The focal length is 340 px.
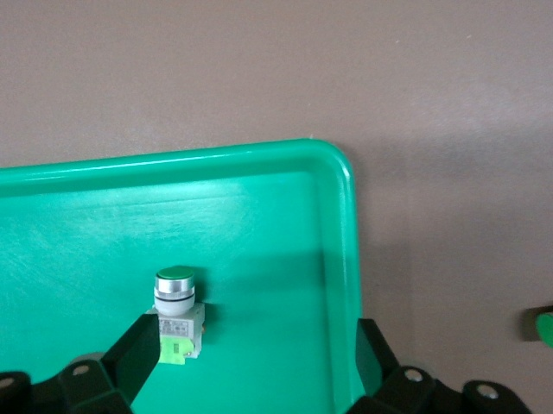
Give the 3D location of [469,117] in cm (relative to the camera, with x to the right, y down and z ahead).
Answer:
(13.3, -6.5, 23.2)

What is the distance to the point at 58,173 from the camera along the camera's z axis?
221 mm

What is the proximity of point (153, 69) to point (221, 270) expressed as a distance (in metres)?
0.153

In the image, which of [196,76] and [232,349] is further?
[232,349]

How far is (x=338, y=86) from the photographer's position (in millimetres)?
232

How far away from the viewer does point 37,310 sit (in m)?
0.262

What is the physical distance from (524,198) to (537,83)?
0.080 m

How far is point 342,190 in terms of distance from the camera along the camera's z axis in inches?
8.55

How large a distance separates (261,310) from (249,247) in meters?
0.050

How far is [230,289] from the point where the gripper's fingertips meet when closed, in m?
0.095

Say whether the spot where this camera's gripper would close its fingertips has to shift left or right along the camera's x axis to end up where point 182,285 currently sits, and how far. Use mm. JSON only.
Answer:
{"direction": "left", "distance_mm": 56}

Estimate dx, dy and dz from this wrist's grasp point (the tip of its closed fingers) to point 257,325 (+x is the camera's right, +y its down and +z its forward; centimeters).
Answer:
(-0.7, 2.7, 9.4)

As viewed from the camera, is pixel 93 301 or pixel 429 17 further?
pixel 93 301

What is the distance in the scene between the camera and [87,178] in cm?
22.8

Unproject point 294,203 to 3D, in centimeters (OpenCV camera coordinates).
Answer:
(1.1, -0.6, 24.4)

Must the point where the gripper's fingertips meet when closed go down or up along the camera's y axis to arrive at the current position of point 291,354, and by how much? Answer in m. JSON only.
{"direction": "down", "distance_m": 0.050}

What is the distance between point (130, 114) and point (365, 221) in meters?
0.187

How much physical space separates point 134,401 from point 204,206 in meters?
0.173

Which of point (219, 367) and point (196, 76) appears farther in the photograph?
point (219, 367)

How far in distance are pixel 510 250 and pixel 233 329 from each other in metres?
0.216

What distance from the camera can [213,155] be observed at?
0.216 m

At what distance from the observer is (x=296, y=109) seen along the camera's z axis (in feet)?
0.772

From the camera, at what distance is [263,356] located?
0.262 meters

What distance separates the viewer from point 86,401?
8.4cm

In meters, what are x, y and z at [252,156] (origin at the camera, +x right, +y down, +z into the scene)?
(-0.017, -0.035, 0.217)
